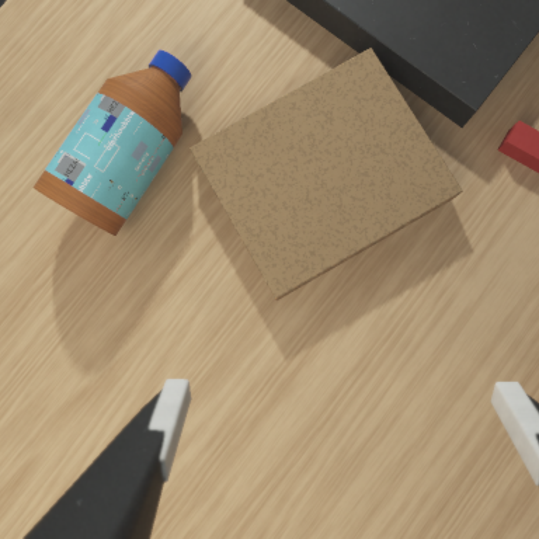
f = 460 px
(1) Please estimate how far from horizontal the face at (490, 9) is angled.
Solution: About 0 degrees
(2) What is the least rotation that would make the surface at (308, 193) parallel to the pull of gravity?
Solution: About 90 degrees
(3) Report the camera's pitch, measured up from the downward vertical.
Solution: About 7 degrees
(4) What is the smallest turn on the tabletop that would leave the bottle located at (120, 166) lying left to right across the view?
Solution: About 59 degrees
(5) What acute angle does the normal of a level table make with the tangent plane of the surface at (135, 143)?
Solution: About 48 degrees
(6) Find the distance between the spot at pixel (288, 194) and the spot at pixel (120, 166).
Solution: About 4.8 inches
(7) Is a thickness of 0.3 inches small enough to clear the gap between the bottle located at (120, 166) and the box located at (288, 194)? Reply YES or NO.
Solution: YES
